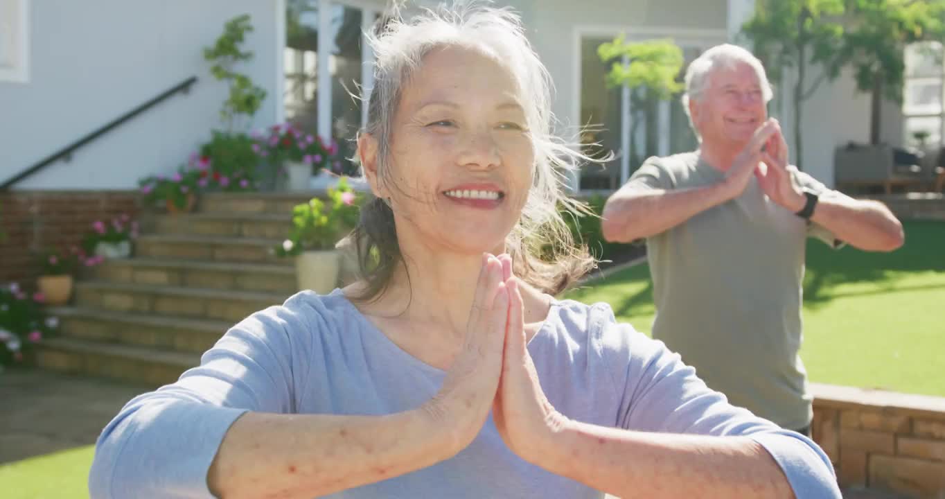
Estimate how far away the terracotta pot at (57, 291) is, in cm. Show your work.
Opposite edges: (37, 289), (72, 289)
Actual span ≈ 29.6 cm
Apparent span = 72 - 37 = 35 px
Focal length ≈ 980 px
Distance = focal length × actual span / apparent span = 980 × 29.6 / 35 = 828.8 cm
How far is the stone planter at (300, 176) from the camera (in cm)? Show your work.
Opposite edges: (298, 162), (298, 191)
Actual span ≈ 30.3 cm
Apparent span = 191 - 162 = 29 px
Distance = focal length × actual span / apparent span = 980 × 30.3 / 29 = 1023.9 cm
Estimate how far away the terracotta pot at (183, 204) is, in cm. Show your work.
Opposite edges: (165, 208), (198, 199)
Actual span ≈ 31.8 cm
Apparent span = √((198 - 165)² + (208 - 199)²) = 34 px
Distance = focal length × actual span / apparent span = 980 × 31.8 / 34 = 916.6 cm
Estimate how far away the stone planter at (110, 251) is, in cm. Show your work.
Opposite edges: (94, 251), (131, 249)
Actual span ≈ 32.9 cm
Apparent span = √((131 - 94)² + (251 - 249)²) = 37 px
Distance = focal length × actual span / apparent span = 980 × 32.9 / 37 = 871.4 cm
